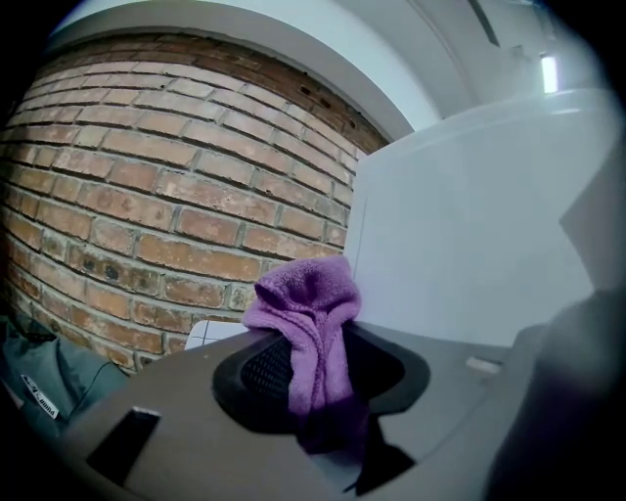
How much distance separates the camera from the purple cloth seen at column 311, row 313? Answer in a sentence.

From the lens, the purple cloth seen at column 311, row 313 is about 0.085 meters away.

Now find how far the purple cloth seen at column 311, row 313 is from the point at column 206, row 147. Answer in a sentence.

The distance from the point at column 206, row 147 to the purple cloth seen at column 311, row 313 is 0.339 meters.

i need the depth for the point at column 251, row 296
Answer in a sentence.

In this image, the depth of the point at column 251, row 296 is roughly 0.268 meters.

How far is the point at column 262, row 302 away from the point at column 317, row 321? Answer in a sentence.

Between the point at column 262, row 302 and the point at column 317, row 321, the distance is 0.035 meters.

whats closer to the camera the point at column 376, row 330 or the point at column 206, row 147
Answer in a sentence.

Measured from the camera, the closer of the point at column 376, row 330 and the point at column 206, row 147 is the point at column 376, row 330.

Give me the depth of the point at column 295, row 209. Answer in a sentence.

The image puts the point at column 295, row 209 at a depth of 0.318 meters.

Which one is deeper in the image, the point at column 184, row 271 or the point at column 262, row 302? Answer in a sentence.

Between the point at column 262, row 302 and the point at column 184, row 271, the greater distance from the camera belongs to the point at column 184, row 271.

